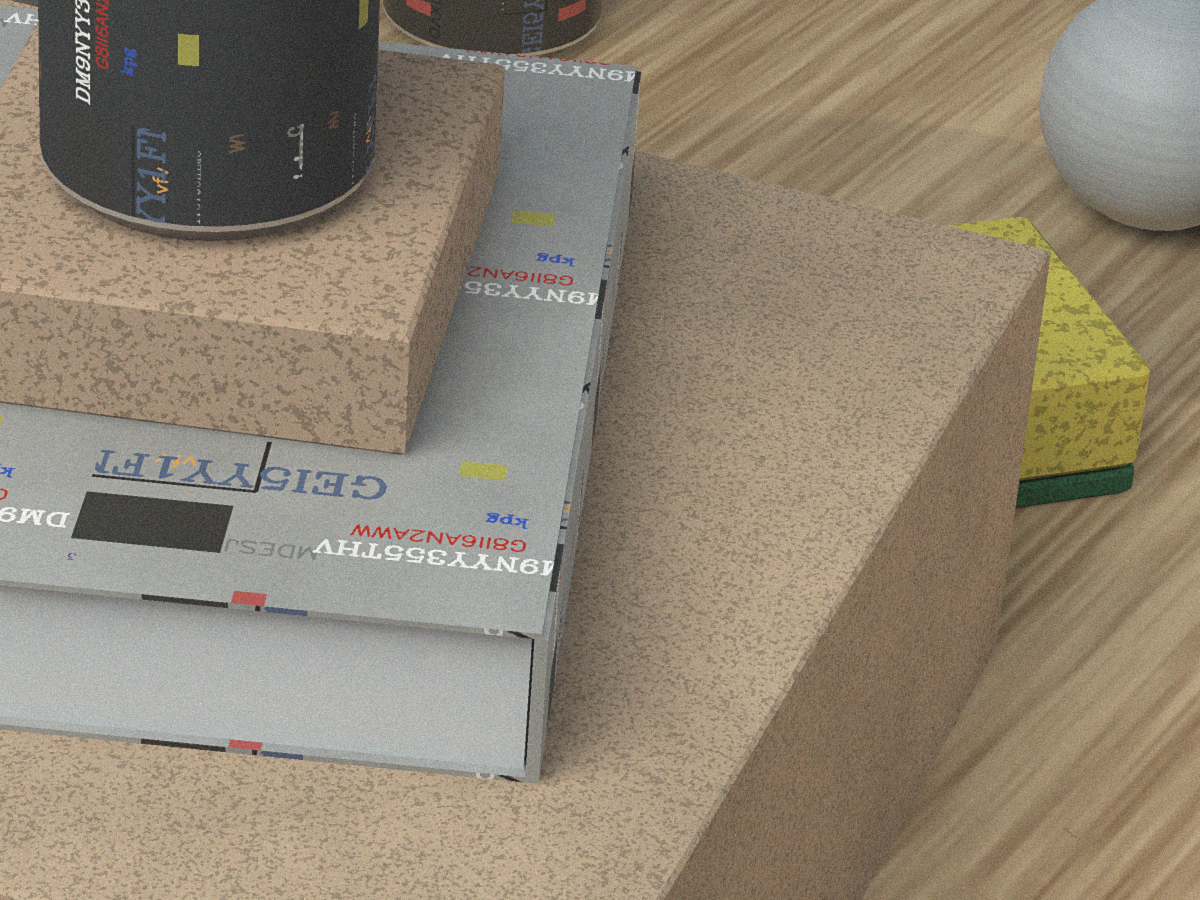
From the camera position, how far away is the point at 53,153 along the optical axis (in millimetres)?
661

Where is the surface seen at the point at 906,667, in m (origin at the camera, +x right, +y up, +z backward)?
(0.054, -0.038, -0.739)

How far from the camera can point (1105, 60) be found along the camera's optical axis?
932mm

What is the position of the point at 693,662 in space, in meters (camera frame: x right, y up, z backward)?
(0.015, -0.033, -0.656)

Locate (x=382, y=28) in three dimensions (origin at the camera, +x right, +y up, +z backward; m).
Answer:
(-0.053, 0.102, -1.022)

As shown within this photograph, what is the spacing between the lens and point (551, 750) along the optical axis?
63.5cm

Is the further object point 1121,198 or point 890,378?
point 1121,198

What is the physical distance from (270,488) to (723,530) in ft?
0.278

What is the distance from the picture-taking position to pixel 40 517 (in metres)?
0.630

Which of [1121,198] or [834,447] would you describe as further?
[1121,198]

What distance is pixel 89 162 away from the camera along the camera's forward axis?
65.3 cm

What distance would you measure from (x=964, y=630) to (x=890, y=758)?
0.151 ft

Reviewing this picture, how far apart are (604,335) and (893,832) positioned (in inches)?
4.58

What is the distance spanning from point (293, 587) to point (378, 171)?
0.294ft

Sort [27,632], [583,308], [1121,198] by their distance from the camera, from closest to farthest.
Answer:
[27,632]
[583,308]
[1121,198]

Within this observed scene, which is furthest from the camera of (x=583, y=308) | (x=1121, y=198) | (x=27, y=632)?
(x=1121, y=198)

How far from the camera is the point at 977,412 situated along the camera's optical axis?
743mm

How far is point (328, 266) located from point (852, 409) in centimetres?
11.0

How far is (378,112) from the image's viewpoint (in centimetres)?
69.7

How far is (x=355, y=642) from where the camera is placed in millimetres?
619

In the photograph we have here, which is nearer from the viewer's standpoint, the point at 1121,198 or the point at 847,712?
the point at 847,712

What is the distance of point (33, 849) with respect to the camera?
608 mm

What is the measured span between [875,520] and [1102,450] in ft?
0.585
